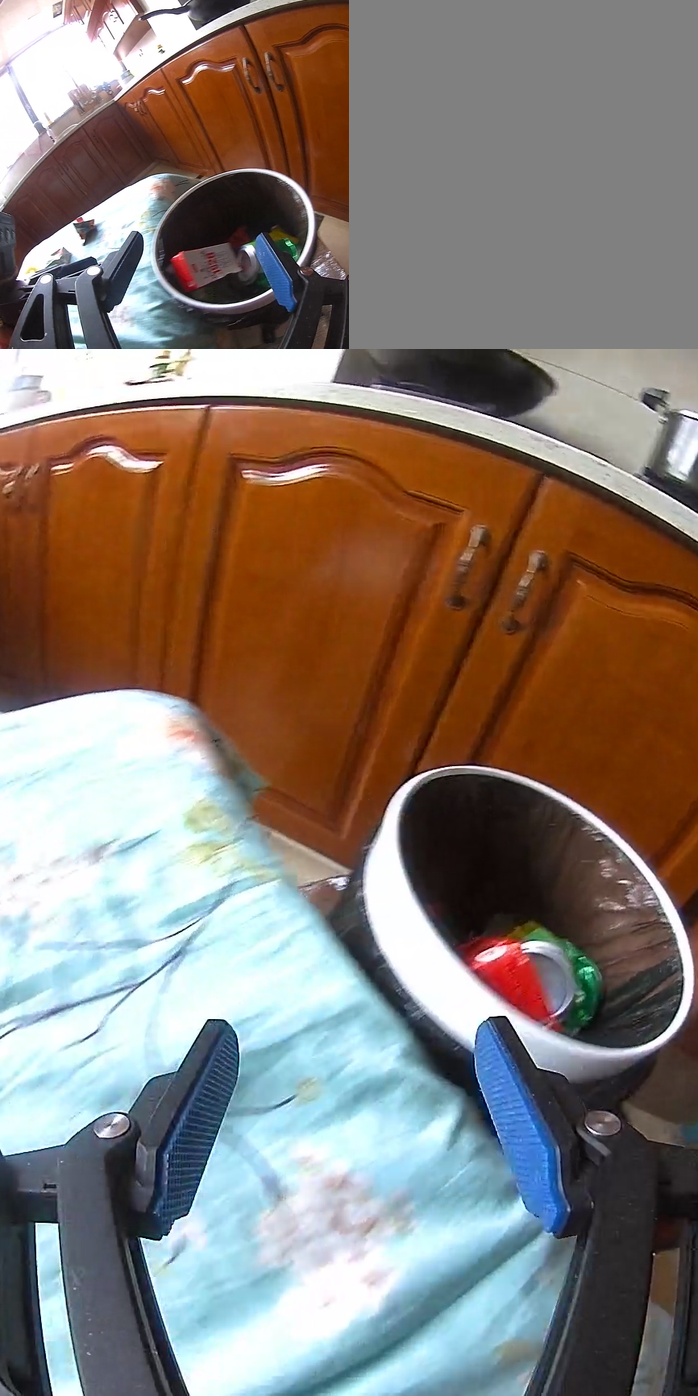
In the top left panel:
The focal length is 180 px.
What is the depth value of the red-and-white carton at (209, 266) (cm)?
19.2 cm
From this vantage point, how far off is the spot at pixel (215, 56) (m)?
0.452 m
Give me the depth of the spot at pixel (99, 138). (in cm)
140.8 cm
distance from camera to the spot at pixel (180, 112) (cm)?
81.9 cm
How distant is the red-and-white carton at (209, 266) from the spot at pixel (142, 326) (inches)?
4.5 in
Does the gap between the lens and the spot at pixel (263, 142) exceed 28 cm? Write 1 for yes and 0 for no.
1
